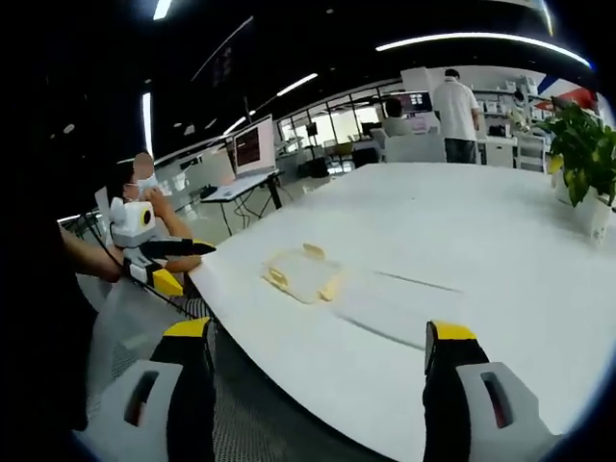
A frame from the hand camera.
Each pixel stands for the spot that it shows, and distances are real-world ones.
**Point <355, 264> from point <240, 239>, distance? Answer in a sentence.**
Going straight from point <355, 264> to point <240, 239> covers 16.9 inches.

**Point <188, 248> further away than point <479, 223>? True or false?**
False

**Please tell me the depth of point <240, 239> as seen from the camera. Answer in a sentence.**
Relative to the camera, point <240, 239> sits at a depth of 25.7 inches.

